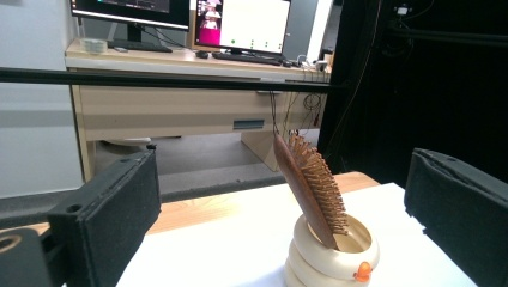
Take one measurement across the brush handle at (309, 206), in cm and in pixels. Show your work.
Actual size ≈ 13.0 cm
Opposite edges: (274, 138), (331, 247)
Apparent size = √((331 - 274)² + (247 - 138)²) = 123 px
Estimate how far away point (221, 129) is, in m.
1.582
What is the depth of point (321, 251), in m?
0.284
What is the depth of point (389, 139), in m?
1.505
